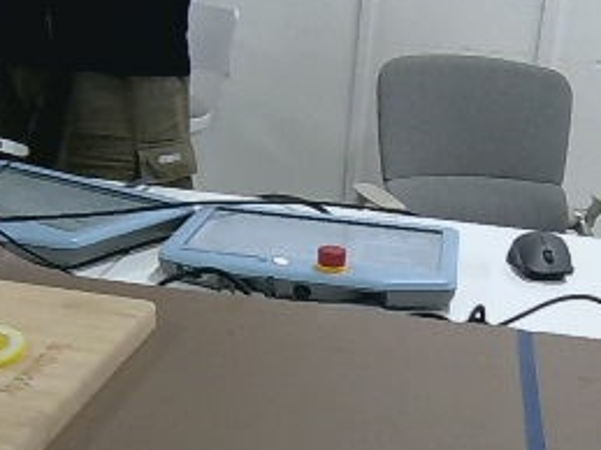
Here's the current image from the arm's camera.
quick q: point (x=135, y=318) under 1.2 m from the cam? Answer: yes
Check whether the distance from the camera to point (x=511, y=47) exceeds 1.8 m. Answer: yes
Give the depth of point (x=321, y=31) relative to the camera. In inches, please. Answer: 102.2 in
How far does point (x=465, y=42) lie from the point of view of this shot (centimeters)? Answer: 255.6 cm
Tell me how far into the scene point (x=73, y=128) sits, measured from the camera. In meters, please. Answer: 1.710 m
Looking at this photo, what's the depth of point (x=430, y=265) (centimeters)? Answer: 109.9 cm
